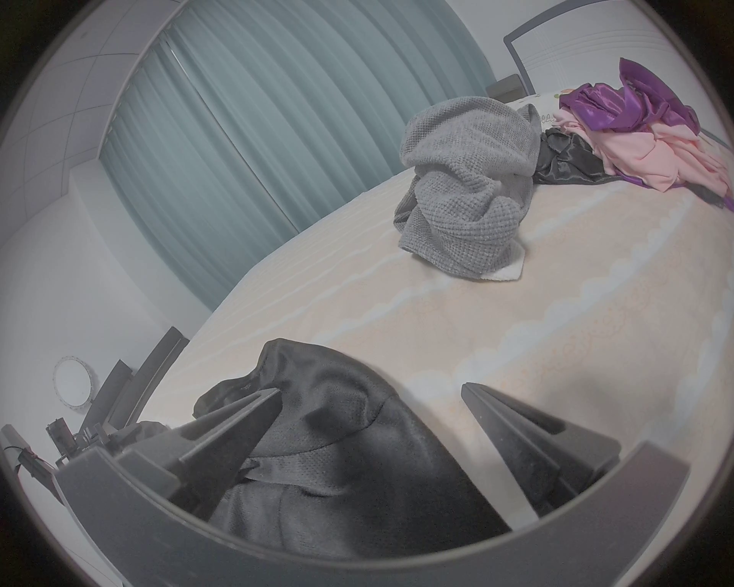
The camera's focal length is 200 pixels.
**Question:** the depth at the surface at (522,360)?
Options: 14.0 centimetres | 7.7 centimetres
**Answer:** 7.7 centimetres

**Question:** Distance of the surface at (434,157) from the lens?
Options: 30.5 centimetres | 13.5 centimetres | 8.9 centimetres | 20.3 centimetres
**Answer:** 13.5 centimetres

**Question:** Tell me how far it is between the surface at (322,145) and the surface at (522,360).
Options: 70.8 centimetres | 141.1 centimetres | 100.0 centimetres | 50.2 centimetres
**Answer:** 141.1 centimetres

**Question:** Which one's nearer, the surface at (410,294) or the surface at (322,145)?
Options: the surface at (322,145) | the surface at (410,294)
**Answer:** the surface at (410,294)

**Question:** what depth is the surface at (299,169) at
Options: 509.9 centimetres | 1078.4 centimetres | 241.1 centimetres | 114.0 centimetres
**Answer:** 114.0 centimetres

